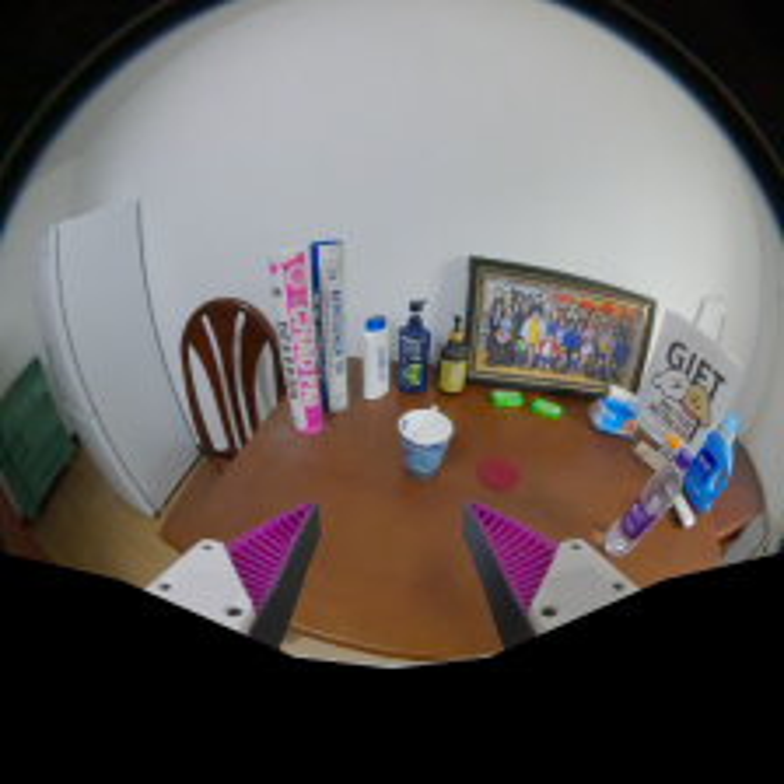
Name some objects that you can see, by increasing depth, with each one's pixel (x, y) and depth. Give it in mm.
red round coaster: [498, 474], 564 mm
blue white cup: [425, 435], 570 mm
white bottle: [376, 330], 689 mm
dark blue pump bottle: [414, 337], 711 mm
green small package: [544, 407], 717 mm
green small package: [505, 397], 754 mm
framed group photo: [526, 327], 756 mm
brown wooden chair: [229, 337], 848 mm

